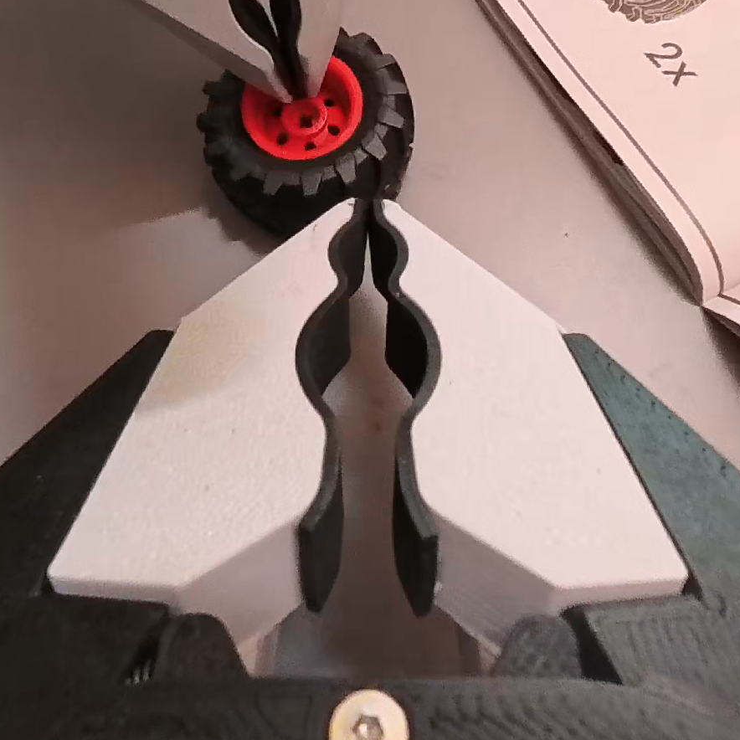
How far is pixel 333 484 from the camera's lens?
0.076 meters

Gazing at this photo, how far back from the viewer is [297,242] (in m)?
0.113

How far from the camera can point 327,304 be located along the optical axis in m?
0.100

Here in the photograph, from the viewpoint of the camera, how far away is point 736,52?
0.174 metres

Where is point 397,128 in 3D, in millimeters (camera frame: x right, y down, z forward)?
(7, -62, 160)

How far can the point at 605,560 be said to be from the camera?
0.070 meters

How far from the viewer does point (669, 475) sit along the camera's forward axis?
0.077 meters

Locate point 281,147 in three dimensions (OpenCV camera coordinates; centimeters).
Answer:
(-2.2, -5.8, 16.3)

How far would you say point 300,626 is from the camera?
6.42 inches

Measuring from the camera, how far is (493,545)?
71 millimetres

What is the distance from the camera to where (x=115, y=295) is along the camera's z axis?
181 millimetres
